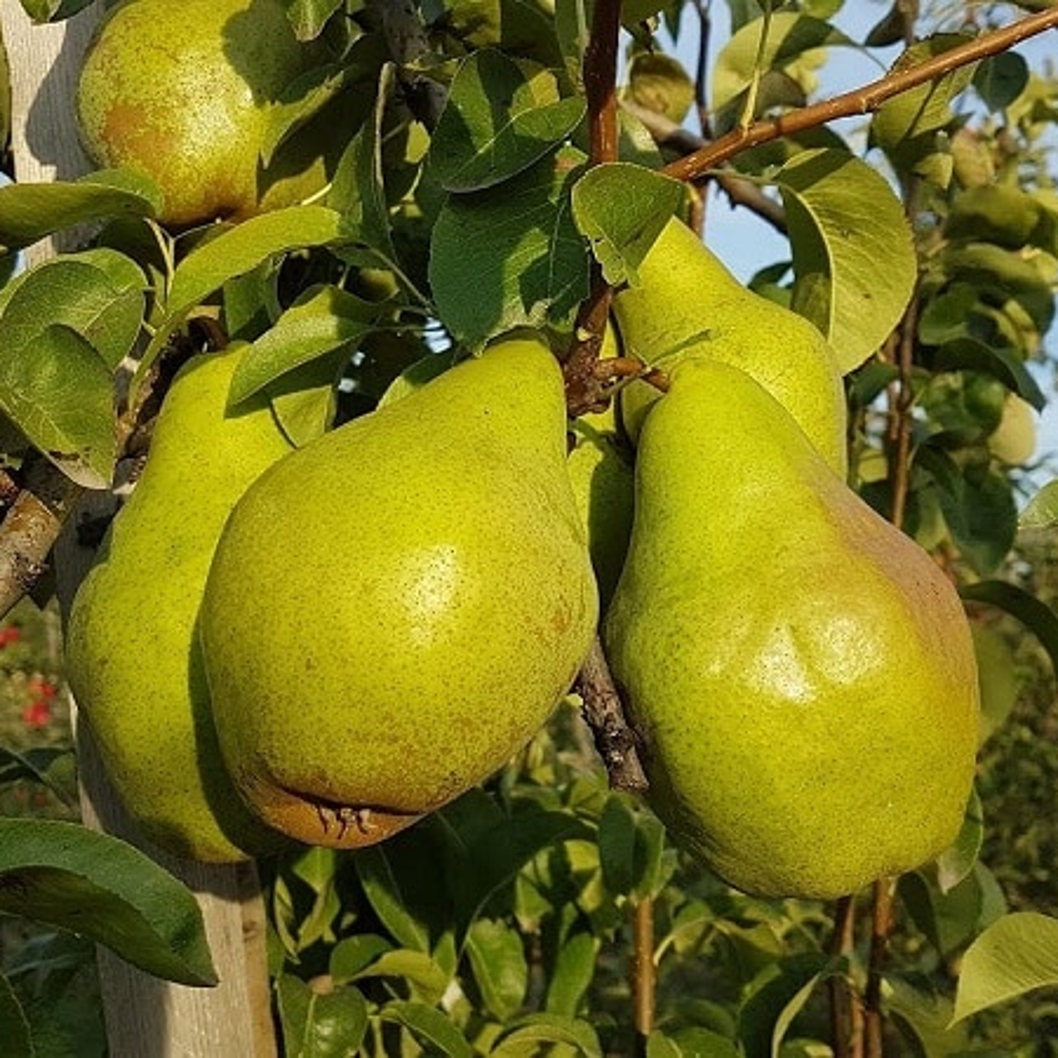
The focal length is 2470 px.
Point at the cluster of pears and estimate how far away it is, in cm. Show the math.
Position in the image: (499, 610)
Opposite edges: (76, 603), (958, 603)
Size in the image = 958 - 76 = 882 px
Actual size ≈ 18.3 cm
Depth = focal length × actual size / size in the image = 2470 × 18.3 / 882 = 51.2 cm
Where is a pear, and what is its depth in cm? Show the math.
Position in the image: (786, 652)
Opposite edges: (682, 365), (866, 882)
Size in the image = √((866 - 682)² + (882 - 365)²) = 549 px
Actual size ≈ 11.5 cm
Depth = focal length × actual size / size in the image = 2470 × 11.5 / 549 = 51.7 cm
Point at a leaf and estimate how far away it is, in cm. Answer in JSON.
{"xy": [69, 889], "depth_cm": 46.7}
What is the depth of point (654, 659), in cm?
51.8
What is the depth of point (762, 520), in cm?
53.0
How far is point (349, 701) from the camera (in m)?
0.475
